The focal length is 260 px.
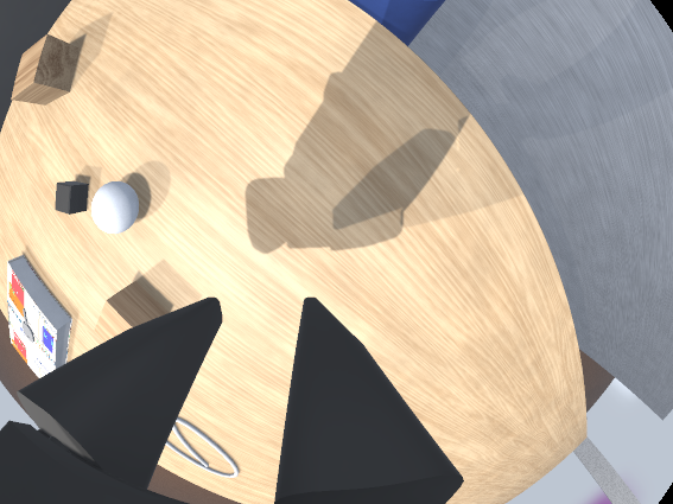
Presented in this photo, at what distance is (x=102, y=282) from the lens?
0.562ft

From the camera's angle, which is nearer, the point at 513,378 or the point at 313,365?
the point at 313,365

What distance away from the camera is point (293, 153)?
0.17 metres

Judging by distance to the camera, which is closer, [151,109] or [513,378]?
[151,109]

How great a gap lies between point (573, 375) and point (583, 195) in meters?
0.36

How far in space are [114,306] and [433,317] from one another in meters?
0.26

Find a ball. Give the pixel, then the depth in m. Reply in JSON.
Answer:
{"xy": [115, 208], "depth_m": 0.127}

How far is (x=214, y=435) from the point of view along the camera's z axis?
0.23 metres

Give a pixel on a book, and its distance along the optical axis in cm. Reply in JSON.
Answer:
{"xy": [46, 319], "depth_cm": 14.3}

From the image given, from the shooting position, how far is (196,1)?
0.12 meters

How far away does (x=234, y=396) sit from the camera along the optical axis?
214mm

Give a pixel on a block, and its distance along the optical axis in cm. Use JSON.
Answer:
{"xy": [71, 197], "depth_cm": 12.9}

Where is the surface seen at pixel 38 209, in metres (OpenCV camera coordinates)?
(-0.321, -0.050, 0.140)

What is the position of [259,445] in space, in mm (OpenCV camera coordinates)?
(-90, 231, 238)

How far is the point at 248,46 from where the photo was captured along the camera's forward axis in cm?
14.0

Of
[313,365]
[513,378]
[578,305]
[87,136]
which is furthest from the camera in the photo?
[578,305]

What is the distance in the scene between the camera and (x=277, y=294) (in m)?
0.19

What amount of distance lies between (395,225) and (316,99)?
0.11 metres

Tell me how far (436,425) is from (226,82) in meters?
0.41

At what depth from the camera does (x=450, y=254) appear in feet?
0.65

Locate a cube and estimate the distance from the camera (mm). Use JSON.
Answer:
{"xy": [127, 311], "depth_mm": 146}
